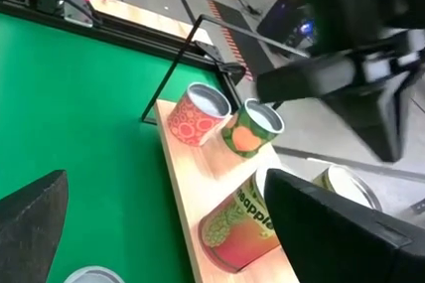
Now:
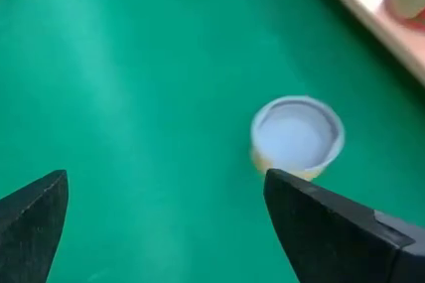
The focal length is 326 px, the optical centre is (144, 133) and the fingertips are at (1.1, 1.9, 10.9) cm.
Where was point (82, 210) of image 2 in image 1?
out of view
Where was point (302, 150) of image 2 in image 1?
out of view
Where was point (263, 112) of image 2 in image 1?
[79, 274]
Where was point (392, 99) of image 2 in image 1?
out of view
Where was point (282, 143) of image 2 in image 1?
out of view
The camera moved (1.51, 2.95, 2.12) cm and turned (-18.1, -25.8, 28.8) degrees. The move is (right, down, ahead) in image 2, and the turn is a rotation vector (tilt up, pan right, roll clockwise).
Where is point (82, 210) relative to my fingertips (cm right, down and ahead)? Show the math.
Same point in image 1: out of view, so can't triangulate
Depth by eye ~ 29.4 cm
Right of the camera = (x - centre x) * depth / focal length = (82 - 144) * 29.4 / 326 = -5.6 cm
Down from the camera = (y - centre y) * depth / focal length = (210 - 133) * 29.4 / 326 = 6.9 cm
From the fingertips = (right, down, depth) - fingertips = (-5.6, 6.9, 29.4) - (1.1, 1.9, 10.9) = (-6.7, 5.0, 18.5) cm
Would closing now pinch that exact spot? no
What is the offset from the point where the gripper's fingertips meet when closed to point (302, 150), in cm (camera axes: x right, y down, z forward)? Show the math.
Same point in image 1: out of view, so can't triangulate
Depth by eye ~ 24.6 cm
Right of the camera ~ 12.1 cm
Down from the camera ~ 1.3 cm
From the fingertips = (right, down, depth) - fingertips = (12.1, 1.3, 24.6) - (1.1, 1.9, 10.9) = (11.0, -0.6, 13.7) cm
Would closing now pinch that exact spot? no
